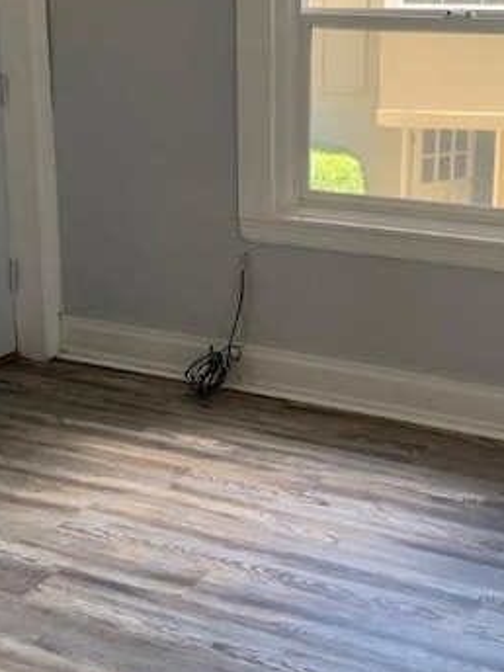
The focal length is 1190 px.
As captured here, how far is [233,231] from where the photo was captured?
4.16 m

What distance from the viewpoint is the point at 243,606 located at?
2.93 m

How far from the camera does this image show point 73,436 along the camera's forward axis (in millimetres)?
3928

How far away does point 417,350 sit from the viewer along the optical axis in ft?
13.0

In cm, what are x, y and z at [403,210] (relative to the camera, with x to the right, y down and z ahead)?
(50, -42, 391)

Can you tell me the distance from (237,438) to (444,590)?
3.51ft

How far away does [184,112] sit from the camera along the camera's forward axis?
4123 millimetres

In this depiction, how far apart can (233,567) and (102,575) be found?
0.33 metres

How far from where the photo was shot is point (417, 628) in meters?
2.85

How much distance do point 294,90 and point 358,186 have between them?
0.39 metres

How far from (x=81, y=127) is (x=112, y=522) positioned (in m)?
1.63

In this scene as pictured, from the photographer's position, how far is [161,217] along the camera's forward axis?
169 inches

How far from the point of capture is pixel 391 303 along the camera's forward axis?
396 cm

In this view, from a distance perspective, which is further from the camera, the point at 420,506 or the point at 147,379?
the point at 147,379

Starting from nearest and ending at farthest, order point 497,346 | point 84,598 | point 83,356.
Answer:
1. point 84,598
2. point 497,346
3. point 83,356

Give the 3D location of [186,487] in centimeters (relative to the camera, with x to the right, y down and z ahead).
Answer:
(-19, 44, 356)

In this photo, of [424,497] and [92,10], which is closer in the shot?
[424,497]

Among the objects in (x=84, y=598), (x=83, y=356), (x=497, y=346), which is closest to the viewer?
(x=84, y=598)

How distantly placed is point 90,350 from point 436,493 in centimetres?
163

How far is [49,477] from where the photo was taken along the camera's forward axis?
11.9 ft

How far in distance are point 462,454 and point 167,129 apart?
1.52 m

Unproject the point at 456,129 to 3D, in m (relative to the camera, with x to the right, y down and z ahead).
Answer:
(0.66, -0.66, 3.78)

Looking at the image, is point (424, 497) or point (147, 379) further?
point (147, 379)
